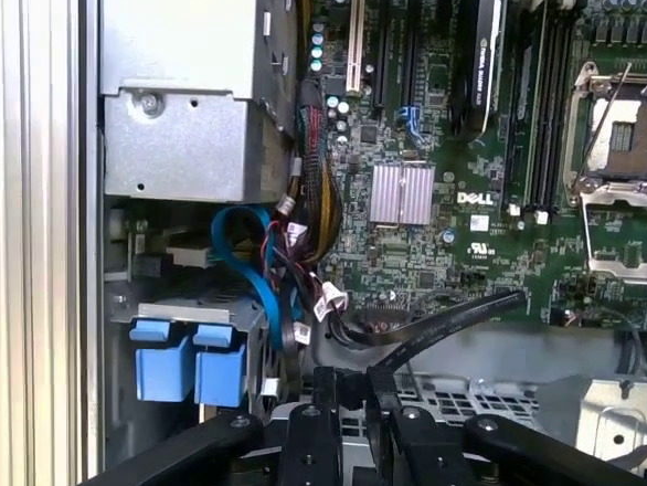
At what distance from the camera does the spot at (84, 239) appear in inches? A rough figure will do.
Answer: 7
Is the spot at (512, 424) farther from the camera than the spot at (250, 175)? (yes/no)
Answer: No
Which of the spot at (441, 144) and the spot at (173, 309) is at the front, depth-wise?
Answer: spot at (173, 309)
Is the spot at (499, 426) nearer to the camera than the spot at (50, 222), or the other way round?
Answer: spot at (499, 426)
